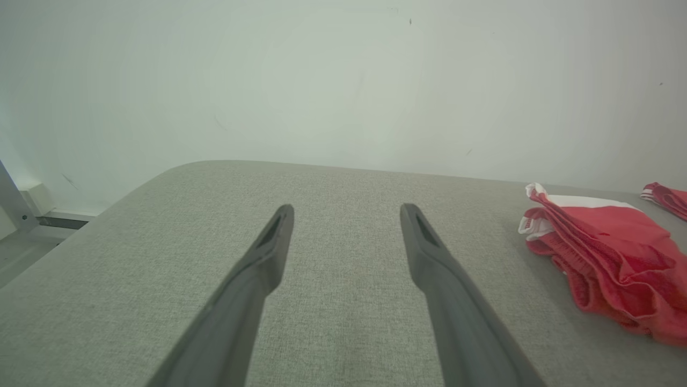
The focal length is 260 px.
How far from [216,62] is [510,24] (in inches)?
23.48

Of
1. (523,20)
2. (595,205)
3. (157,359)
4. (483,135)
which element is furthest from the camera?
(483,135)

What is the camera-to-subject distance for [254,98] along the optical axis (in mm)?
570

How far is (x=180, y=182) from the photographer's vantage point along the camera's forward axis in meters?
0.393

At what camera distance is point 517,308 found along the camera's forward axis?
0.222 m

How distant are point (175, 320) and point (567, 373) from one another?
299mm

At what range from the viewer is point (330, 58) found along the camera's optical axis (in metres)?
0.533

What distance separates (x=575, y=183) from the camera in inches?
25.49

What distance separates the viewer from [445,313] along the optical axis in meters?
0.071

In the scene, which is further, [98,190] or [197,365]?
[98,190]

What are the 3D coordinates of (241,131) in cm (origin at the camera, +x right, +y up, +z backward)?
(-23.8, 17.1, -60.6)

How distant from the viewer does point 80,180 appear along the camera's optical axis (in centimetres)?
67.1

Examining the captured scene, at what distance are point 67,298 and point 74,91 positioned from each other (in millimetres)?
614

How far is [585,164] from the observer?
2.051 feet

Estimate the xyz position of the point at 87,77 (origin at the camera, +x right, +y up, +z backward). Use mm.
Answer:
(-569, 283, -547)

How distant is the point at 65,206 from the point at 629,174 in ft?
5.055

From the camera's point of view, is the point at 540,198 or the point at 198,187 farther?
the point at 198,187

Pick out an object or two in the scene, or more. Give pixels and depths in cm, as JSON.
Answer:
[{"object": "garment", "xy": [606, 258], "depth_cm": 20.4}]
